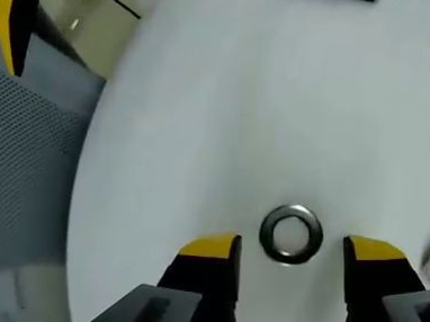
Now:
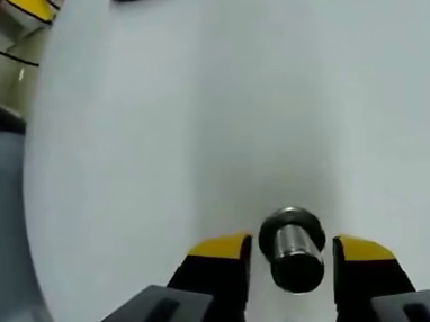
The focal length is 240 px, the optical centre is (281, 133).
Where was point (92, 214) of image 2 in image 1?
[214, 211]
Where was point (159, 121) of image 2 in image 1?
[345, 127]
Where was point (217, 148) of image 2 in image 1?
[403, 172]
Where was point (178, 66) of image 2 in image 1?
[368, 78]
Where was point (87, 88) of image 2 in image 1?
[236, 56]
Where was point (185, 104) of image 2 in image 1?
[376, 119]
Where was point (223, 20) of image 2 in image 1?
[408, 49]
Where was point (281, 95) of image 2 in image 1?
out of view
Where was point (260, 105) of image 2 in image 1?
out of view
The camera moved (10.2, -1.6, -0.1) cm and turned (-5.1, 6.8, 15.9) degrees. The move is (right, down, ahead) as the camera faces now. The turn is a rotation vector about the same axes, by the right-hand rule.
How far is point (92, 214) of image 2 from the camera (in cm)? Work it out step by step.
In image 1: (214, 211)
Lens distortion: too large to triangulate
Estimated depth ≈ 13.2 cm
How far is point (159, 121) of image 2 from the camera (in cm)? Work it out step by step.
In image 1: (345, 127)
Lens distortion: too large to triangulate
Estimated depth ≈ 14.8 cm
